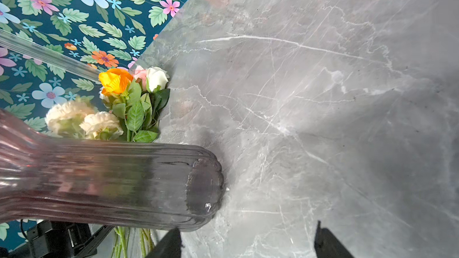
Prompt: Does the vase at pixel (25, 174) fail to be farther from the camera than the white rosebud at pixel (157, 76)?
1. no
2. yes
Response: 2

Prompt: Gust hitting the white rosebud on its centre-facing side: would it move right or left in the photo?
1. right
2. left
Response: 2

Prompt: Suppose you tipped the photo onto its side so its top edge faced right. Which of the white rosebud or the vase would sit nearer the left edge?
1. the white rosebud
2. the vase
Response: 2

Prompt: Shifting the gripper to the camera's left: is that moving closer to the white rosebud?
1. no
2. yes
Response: 2

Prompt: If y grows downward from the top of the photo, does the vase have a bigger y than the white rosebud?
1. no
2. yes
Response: 2

